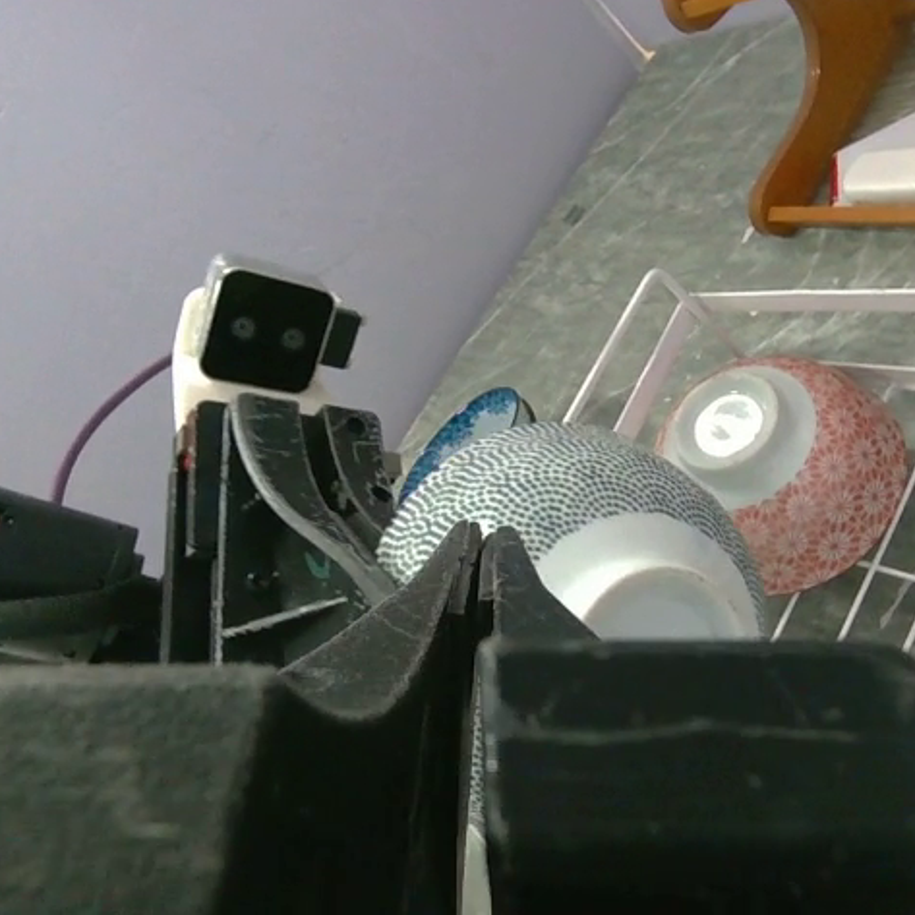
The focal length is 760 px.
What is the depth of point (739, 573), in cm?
18.6
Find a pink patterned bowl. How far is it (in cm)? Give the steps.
Position in the image: (799, 451)
Edges: (726, 368), (866, 551)
Size in the image = √((866 - 726)² + (551 - 368)²) = 230 px
True size ≈ 9.6 cm
Distance = focal length · true size / size in the image = 760 · 9.6 / 230 = 31.7 cm
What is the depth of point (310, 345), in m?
0.277
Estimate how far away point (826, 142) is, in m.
0.496
